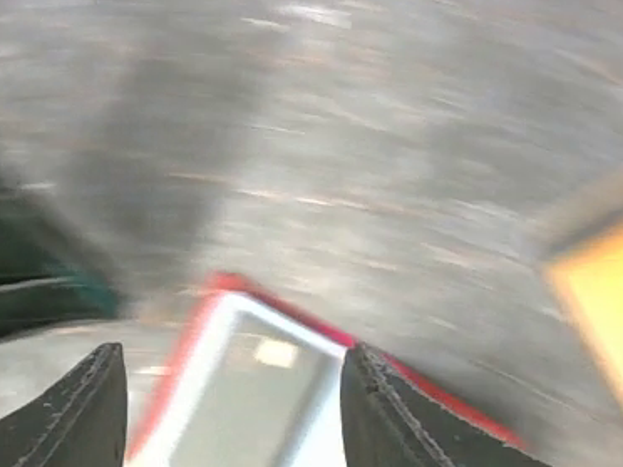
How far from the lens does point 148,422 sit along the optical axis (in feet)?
1.153

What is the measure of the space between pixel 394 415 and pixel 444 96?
248 mm

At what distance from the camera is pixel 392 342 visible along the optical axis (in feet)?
1.059

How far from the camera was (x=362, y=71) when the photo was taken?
343 millimetres

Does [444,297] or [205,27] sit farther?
[205,27]

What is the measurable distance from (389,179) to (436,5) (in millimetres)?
81

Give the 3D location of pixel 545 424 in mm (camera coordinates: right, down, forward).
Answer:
(94, 78, 301)

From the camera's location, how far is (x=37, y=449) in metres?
0.086

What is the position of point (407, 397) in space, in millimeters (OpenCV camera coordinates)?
(14, 25, 111)

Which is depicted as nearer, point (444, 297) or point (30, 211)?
point (30, 211)

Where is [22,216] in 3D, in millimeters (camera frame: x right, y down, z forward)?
(-113, -7, 273)

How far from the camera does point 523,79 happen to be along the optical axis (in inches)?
12.69

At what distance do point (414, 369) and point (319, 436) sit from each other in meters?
0.053

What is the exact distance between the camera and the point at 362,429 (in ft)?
0.399

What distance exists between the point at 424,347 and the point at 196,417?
115mm

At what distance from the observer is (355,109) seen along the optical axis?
13.46 inches

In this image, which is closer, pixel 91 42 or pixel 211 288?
pixel 211 288

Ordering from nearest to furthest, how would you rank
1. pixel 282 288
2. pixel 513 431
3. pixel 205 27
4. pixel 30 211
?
pixel 30 211
pixel 513 431
pixel 282 288
pixel 205 27

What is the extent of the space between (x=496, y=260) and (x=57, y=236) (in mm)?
183

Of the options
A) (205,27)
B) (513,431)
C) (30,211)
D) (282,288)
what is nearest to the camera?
(30,211)

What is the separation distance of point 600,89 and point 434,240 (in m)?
0.090

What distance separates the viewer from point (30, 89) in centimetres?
39.7

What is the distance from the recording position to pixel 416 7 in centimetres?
34.0
